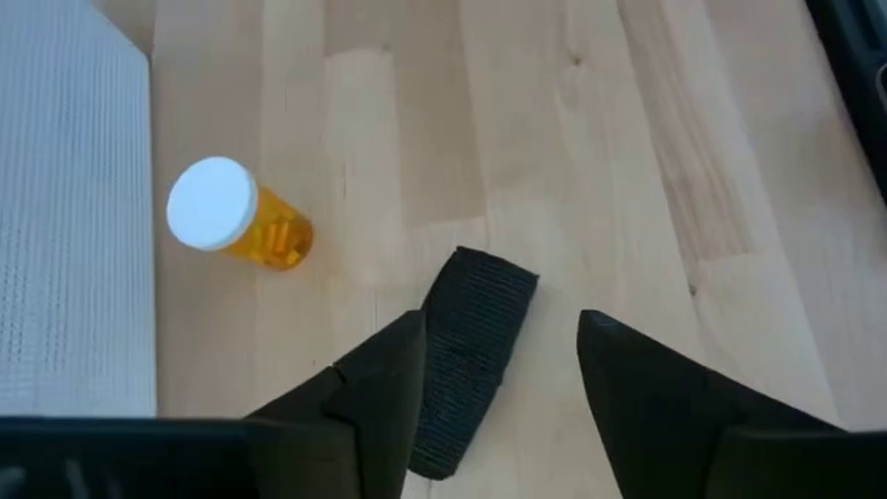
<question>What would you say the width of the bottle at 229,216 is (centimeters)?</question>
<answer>3.9 centimeters</answer>
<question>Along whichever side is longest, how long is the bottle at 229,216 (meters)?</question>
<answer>0.073 meters</answer>
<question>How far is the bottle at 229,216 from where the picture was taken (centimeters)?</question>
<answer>20.5 centimeters</answer>
